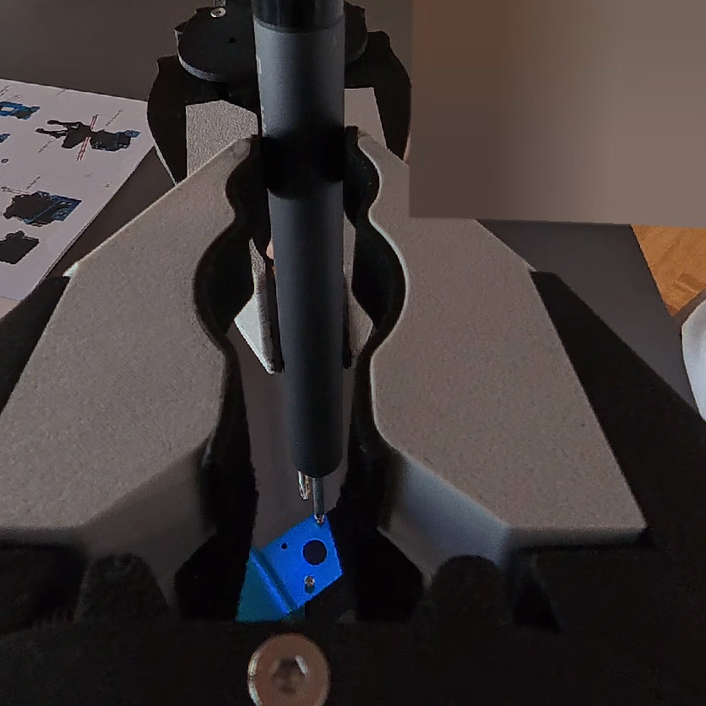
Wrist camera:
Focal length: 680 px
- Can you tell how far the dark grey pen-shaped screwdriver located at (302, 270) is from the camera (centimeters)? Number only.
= 14.9
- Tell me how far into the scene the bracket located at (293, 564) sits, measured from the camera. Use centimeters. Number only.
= 25.0
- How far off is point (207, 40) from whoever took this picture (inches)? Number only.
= 9.2
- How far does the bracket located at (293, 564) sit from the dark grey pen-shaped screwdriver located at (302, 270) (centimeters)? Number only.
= 13.3
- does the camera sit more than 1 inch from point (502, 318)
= Yep
